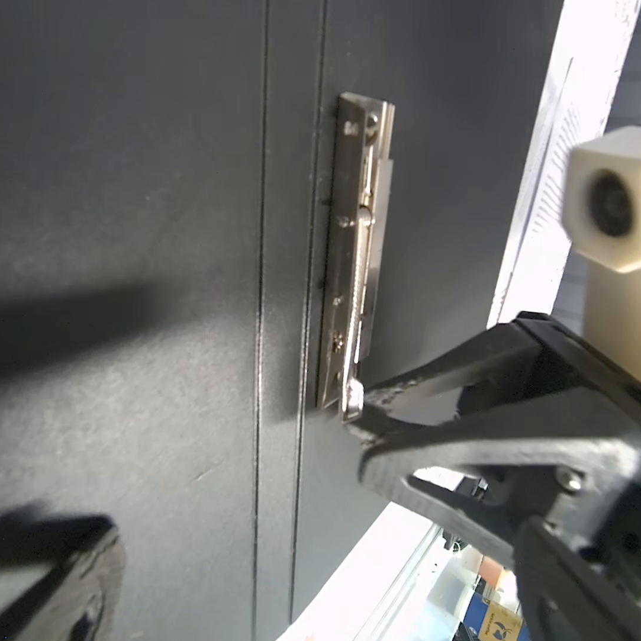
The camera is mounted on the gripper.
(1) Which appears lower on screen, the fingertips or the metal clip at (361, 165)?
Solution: the fingertips
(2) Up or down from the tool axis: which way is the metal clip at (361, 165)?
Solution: up
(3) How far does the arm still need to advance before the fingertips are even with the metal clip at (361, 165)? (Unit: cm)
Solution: 6.1
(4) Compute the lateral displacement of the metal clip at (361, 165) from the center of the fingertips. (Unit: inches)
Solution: right 0.6
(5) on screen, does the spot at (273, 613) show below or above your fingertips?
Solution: below
